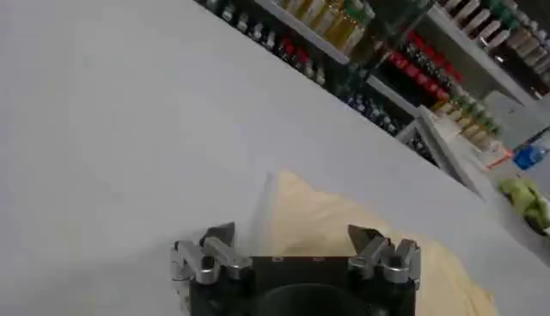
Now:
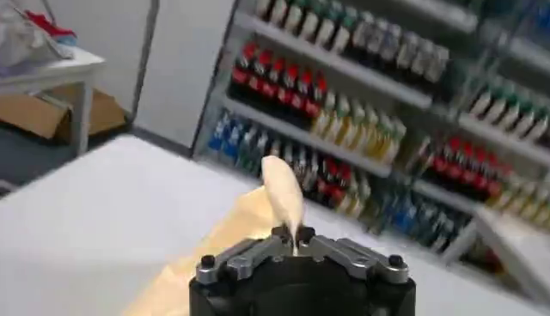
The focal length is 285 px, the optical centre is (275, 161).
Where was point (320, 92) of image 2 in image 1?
out of view
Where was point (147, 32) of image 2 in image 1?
out of view
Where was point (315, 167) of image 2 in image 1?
[271, 43]
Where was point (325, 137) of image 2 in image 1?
[287, 5]
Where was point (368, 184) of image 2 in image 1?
[323, 72]
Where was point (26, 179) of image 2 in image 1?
out of view
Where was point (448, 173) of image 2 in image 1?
[405, 70]
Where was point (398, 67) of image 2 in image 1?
out of view
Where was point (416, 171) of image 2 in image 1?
[375, 61]
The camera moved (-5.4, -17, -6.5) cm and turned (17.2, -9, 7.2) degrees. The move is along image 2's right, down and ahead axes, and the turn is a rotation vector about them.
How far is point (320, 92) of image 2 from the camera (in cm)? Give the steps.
In image 1: out of view, so can't triangulate
Depth ≈ 130.4 cm
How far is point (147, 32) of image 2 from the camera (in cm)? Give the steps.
In image 1: out of view, so can't triangulate
Depth ≈ 181.7 cm
